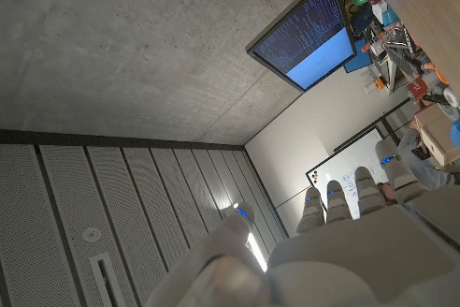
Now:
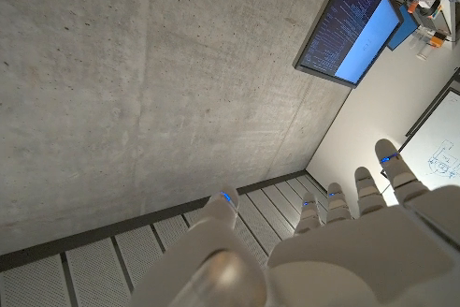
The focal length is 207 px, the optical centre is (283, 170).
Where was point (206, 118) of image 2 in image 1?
[142, 53]
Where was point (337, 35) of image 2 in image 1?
[295, 41]
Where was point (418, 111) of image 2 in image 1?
[350, 134]
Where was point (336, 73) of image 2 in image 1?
[287, 73]
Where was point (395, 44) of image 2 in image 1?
[349, 68]
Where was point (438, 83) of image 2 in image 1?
[370, 118]
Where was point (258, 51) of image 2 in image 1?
[222, 11]
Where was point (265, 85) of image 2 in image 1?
[222, 49]
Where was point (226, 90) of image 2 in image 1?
[175, 34]
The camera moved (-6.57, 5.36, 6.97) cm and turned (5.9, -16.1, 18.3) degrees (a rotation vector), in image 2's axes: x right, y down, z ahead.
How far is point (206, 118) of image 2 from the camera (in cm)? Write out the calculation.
In image 1: (142, 53)
Lens distortion: small, but non-square pixels can throw off triangulation
Depth: about 125.1 cm
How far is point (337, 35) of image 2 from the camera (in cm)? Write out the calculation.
In image 1: (295, 41)
Lens distortion: small, but non-square pixels can throw off triangulation
Depth: about 81.7 cm
